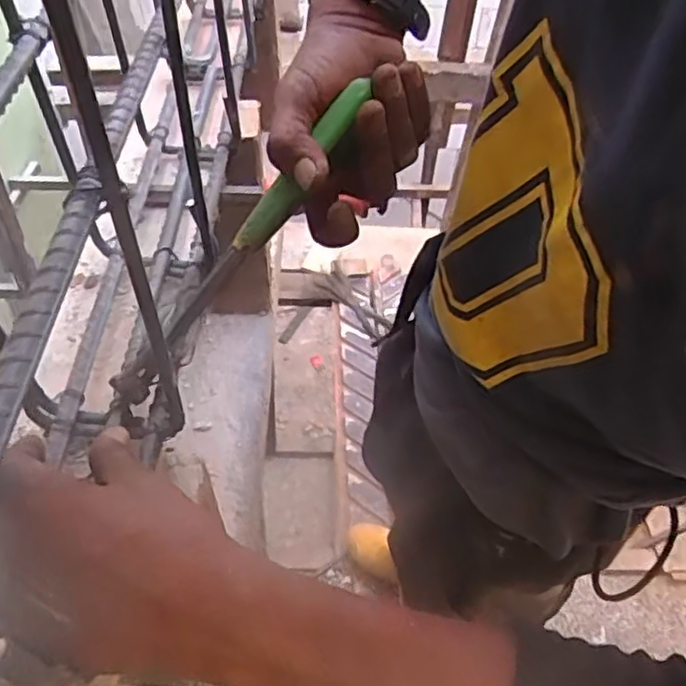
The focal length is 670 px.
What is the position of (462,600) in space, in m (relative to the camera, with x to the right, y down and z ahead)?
(0.102, 0.219, 0.567)

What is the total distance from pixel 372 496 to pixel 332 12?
1205 mm

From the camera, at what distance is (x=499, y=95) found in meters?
0.327

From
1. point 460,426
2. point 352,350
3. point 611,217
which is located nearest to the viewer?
point 611,217

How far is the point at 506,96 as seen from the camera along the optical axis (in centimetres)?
32.3

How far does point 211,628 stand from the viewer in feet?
0.891

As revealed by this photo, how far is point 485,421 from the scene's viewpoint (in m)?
0.460

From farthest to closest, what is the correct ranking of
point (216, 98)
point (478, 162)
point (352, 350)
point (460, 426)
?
point (352, 350)
point (216, 98)
point (460, 426)
point (478, 162)

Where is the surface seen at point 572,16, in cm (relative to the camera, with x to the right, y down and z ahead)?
(9.3, -13.3, 27.1)

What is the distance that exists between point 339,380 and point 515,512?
125.8cm

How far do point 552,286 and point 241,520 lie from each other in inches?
17.84

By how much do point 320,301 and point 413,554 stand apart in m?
1.369

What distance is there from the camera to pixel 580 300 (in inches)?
11.85

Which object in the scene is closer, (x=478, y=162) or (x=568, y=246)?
(x=568, y=246)

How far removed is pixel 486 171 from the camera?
0.356 meters

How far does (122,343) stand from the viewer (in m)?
0.464

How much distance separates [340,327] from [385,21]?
1518mm

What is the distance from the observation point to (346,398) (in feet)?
5.578

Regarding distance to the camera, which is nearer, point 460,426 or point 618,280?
point 618,280

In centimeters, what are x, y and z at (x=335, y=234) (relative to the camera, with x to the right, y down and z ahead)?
(-0.5, -6.6, 40.3)

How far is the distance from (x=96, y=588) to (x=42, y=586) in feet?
0.066

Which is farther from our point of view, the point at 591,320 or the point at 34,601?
the point at 591,320

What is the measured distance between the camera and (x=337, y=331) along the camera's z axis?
6.204 ft
